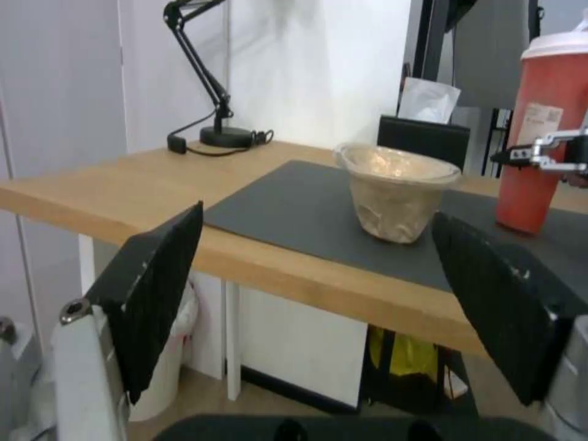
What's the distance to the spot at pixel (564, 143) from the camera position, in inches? Maybe 14.5 in.
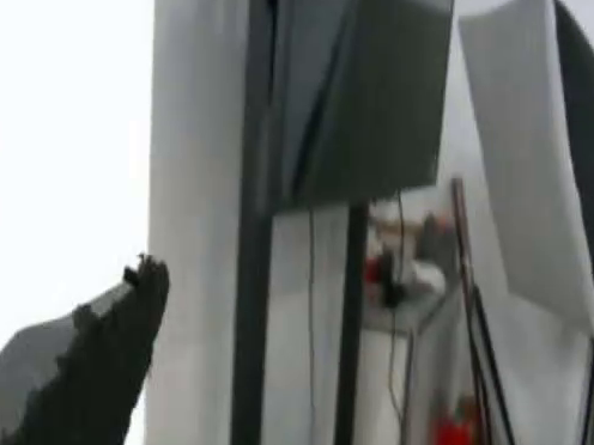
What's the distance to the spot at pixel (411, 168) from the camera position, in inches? Maybe 50.7 in.
